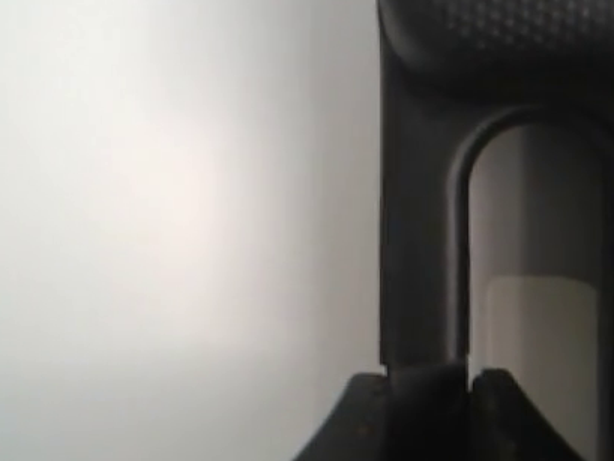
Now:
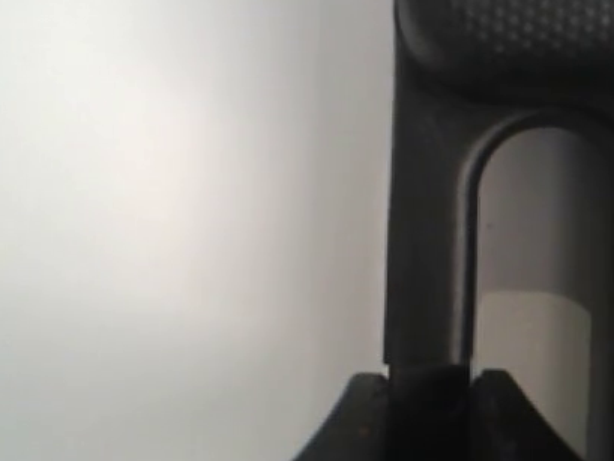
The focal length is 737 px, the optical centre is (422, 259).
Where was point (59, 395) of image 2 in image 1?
out of view
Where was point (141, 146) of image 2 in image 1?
out of view
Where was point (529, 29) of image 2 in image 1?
moved
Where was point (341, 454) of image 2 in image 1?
on the gripper
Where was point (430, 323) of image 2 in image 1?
moved
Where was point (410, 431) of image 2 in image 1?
moved
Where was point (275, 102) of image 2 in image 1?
out of view
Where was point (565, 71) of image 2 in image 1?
moved
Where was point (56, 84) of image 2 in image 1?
out of view
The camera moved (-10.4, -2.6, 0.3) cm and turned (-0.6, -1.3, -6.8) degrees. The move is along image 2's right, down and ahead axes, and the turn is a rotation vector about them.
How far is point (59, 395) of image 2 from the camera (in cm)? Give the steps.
Match in image 1: out of view, so can't triangulate
Depth ~ 17.4 cm
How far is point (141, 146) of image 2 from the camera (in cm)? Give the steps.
Match in image 1: out of view, so can't triangulate
Depth ~ 17.0 cm
